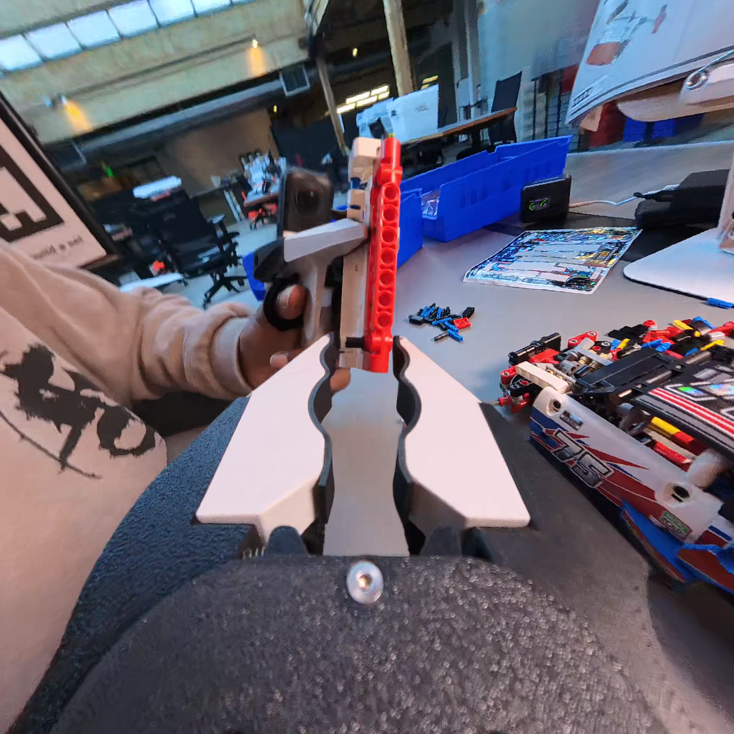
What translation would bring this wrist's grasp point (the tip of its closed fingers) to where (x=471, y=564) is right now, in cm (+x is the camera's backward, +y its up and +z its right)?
(10.1, -4.8, 1.8)

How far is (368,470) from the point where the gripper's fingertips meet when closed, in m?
0.128

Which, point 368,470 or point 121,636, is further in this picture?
point 368,470

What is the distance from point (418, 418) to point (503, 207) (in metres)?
0.662

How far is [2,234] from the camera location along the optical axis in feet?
1.724

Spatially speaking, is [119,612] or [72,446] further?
[72,446]

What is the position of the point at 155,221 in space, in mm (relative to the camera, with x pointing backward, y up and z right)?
(-2581, 1222, -1774)

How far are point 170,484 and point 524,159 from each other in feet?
2.366

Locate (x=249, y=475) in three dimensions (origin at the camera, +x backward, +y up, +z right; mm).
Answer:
(-71, -25, -27)

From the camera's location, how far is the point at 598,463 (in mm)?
161

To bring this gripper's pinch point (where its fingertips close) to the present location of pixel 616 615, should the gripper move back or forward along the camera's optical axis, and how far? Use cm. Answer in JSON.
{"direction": "back", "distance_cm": 10.3}

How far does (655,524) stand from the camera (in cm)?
14.1

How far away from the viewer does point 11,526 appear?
0.503 ft

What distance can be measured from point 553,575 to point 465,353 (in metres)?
0.278

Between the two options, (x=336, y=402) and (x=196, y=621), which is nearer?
(x=196, y=621)

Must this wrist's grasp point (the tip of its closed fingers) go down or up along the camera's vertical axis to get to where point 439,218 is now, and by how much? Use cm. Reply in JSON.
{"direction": "up", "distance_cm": 26.1}

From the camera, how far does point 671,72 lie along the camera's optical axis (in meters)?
0.245

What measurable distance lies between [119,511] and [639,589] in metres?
0.296

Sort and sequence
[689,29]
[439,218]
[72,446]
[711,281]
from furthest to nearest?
[439,218] > [711,281] > [689,29] > [72,446]

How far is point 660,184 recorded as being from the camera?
2364 mm

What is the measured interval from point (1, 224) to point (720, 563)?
2.990 feet

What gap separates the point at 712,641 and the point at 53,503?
0.325 metres

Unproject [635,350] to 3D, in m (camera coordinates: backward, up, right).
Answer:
(-0.193, 0.010, 0.168)

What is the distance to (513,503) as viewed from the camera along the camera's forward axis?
2.59 inches

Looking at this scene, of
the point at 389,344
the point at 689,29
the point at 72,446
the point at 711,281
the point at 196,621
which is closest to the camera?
the point at 196,621

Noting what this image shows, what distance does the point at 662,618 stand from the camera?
13.4 cm

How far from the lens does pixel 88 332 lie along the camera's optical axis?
0.295 m
